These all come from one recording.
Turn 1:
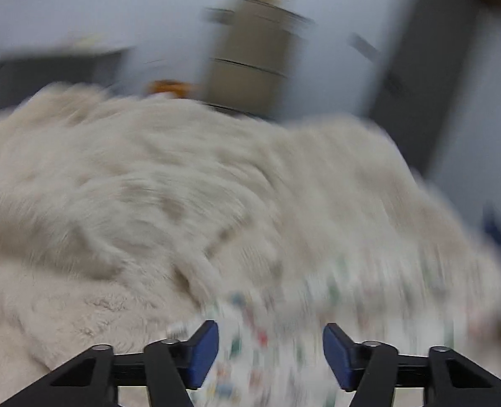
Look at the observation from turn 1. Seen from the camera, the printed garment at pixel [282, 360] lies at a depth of 0.26 metres.
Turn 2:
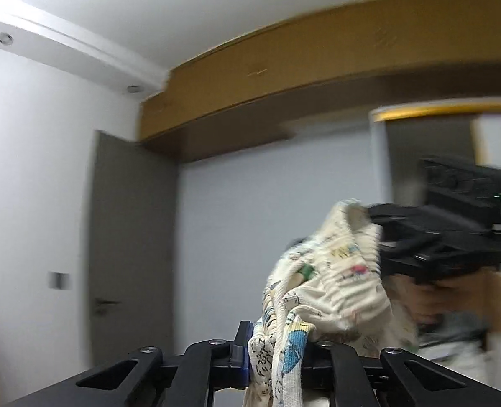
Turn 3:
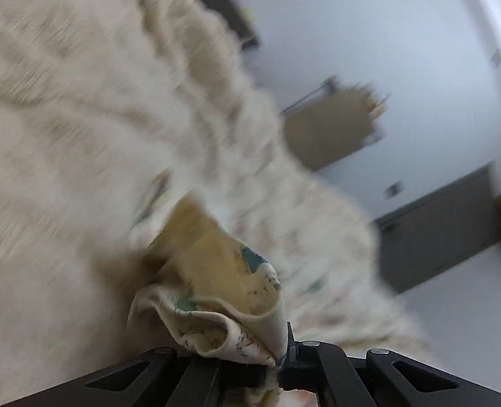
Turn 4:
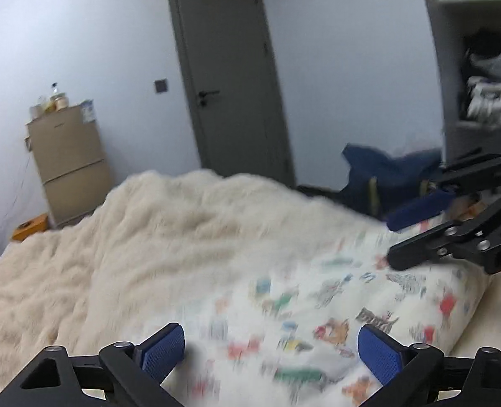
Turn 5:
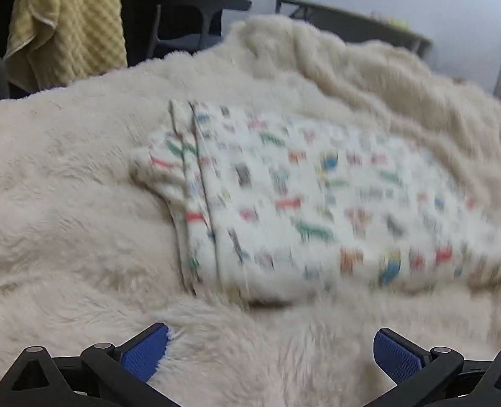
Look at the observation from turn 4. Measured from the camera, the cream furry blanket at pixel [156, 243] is 0.52 metres away.
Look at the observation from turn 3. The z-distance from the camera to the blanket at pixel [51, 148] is 0.18 metres.
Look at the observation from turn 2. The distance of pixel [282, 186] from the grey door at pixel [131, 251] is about 1.10 metres.
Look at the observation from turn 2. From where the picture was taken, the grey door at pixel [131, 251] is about 2.04 metres away.
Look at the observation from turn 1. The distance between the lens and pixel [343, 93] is 2.04 metres.
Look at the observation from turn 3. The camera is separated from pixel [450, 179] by 2.25 metres.
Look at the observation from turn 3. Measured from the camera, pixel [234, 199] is 0.44 metres away.
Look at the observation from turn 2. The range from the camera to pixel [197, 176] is 2.50 metres.
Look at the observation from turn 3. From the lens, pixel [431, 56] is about 1.96 metres away.
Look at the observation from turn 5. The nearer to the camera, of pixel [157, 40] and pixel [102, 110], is pixel [102, 110].
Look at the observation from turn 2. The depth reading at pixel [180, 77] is 2.05 metres.
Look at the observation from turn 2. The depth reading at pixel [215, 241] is 2.29 metres.
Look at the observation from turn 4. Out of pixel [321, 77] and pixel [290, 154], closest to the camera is pixel [321, 77].
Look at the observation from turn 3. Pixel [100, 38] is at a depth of 0.28 metres.
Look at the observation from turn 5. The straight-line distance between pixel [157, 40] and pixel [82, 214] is 1.45 metres.
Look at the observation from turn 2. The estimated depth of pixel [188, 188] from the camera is 2.52 metres.
